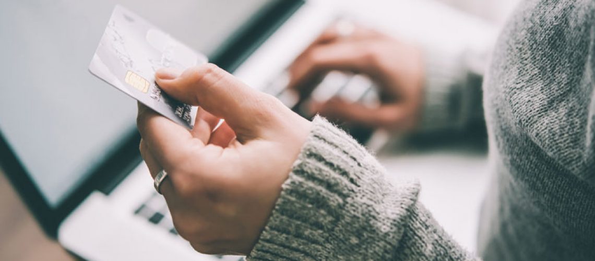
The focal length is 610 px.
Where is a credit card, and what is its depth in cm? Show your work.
Position in the image: (142, 61)
Edge pixels: (107, 23), (194, 117)
Size in pixels = sqrt((194 - 107)**2 + (117 - 23)**2) = 128 px
Physical size ~ 8.8 cm
Depth = focal length * physical size / size in pixels = 610 * 8.8 / 128 = 41.9 cm
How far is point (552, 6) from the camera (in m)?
0.42
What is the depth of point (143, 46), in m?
0.44
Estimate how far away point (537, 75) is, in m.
0.43
